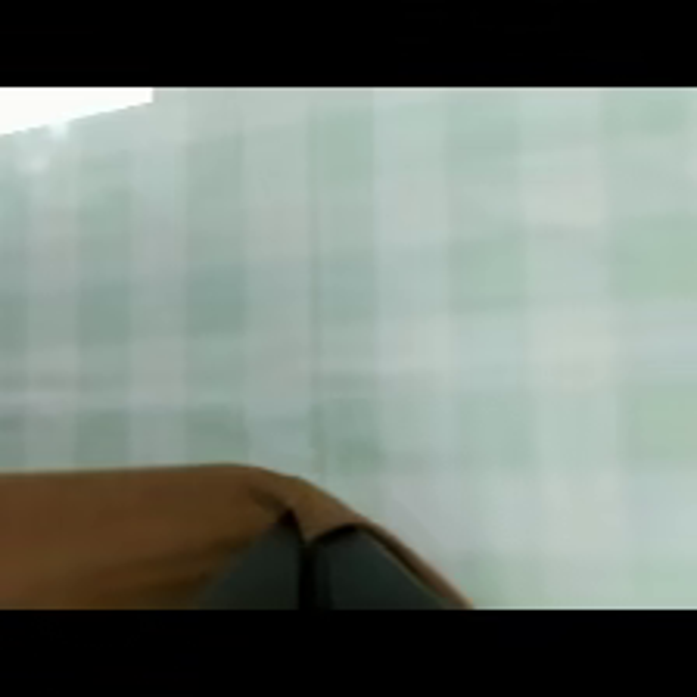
Where along the depth axis is point (424,558), counting from the camera?
(1) 372 mm
(2) 188 mm
-> (1)
Checking: how far is point (430,486) from my camera right now?
(1) 375 mm
(2) 567 mm
(3) 248 mm
-> (1)
Kindly provide the distance between point (589,262) and point (247,399).
(1) 107 mm
(2) 57 mm
(3) 199 mm
-> (3)
What is the depth value of point (178,238)?
(1) 442 mm
(2) 848 mm
(3) 230 mm
(4) 1628 mm
-> (1)
